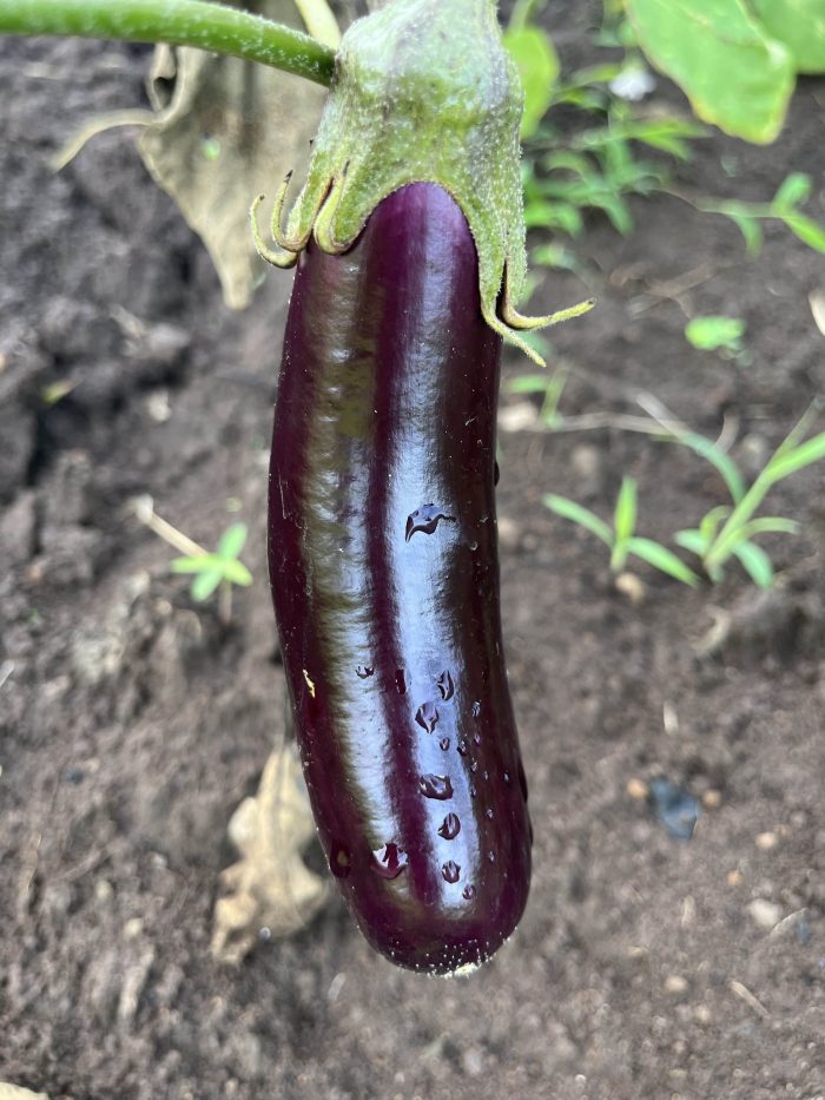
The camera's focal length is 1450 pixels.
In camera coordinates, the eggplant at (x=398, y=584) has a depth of 301mm.
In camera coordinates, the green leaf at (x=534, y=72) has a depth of 465mm.
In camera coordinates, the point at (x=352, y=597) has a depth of 302mm.
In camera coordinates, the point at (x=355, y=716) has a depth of 303mm.
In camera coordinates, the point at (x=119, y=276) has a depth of 537mm.
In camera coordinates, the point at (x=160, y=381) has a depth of 523mm.
